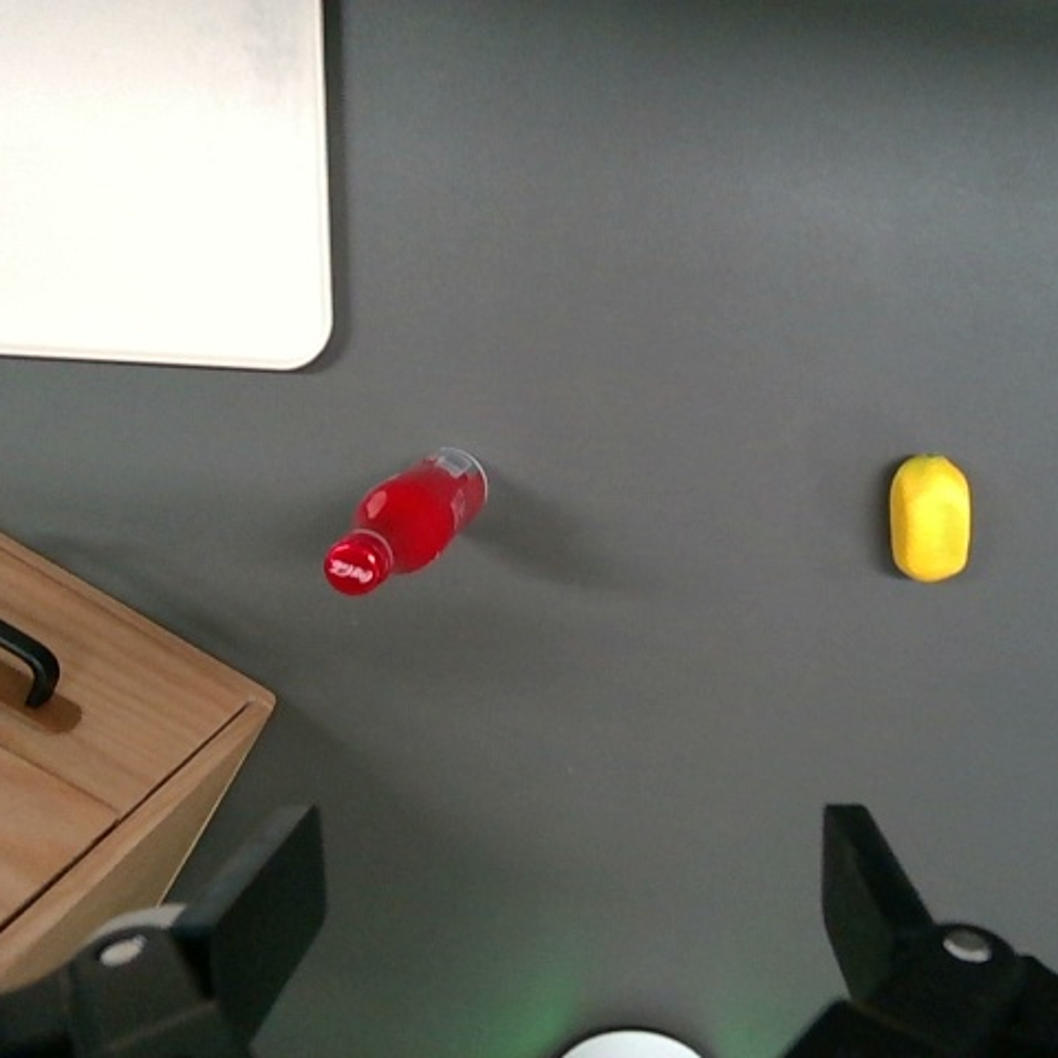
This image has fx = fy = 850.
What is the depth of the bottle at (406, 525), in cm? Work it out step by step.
Actual span ~ 5.1 cm
Edge pixels: (379, 485), (430, 562)
Apparent span = sqrt((430 - 379)**2 + (562 - 485)**2) = 92 px
Depth = focal length * actual span / apparent span = 850 * 5.1 / 92 = 47.1 cm
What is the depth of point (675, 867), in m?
0.64
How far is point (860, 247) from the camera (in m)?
0.52
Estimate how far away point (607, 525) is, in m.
0.58
